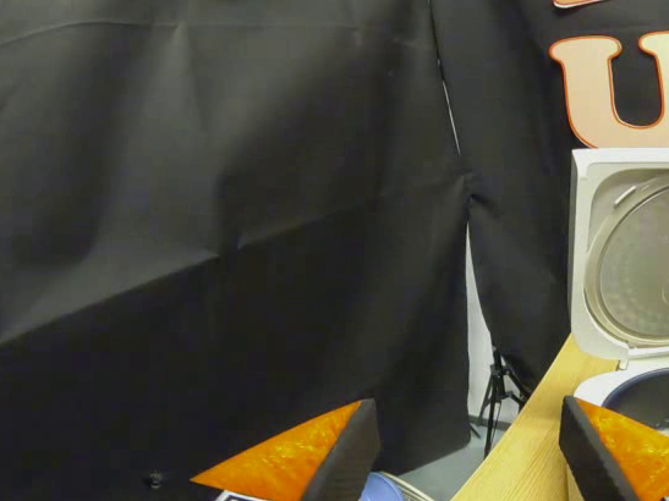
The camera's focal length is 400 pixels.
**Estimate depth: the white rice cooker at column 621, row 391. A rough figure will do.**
29 cm

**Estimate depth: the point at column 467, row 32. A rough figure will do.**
87 cm

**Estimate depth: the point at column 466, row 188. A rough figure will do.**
104 cm

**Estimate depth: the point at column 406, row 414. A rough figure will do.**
98 cm

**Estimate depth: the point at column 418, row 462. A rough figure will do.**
114 cm

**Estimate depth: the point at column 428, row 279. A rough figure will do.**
94 cm

